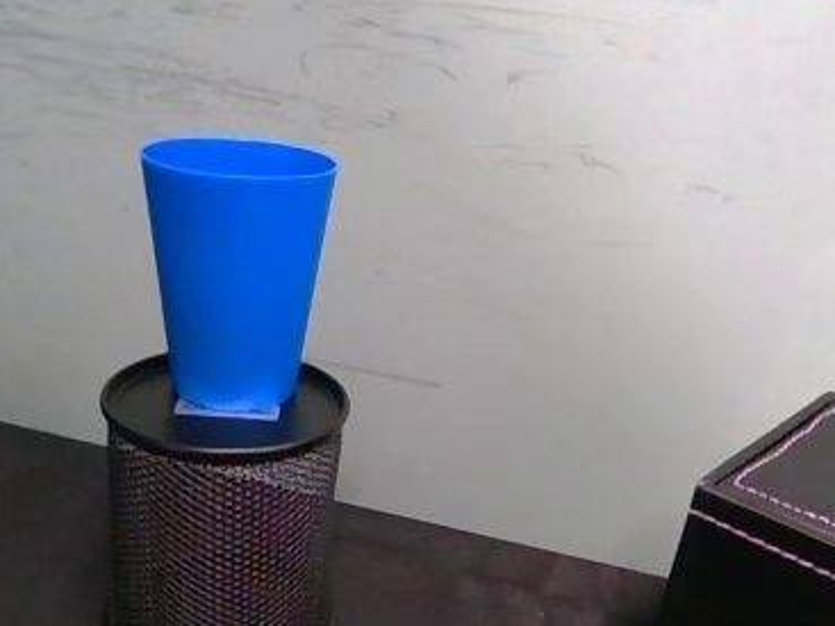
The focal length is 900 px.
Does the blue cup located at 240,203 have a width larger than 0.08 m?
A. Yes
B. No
B
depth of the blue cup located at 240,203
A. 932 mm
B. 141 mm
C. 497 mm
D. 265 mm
D
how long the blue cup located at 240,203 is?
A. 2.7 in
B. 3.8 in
B
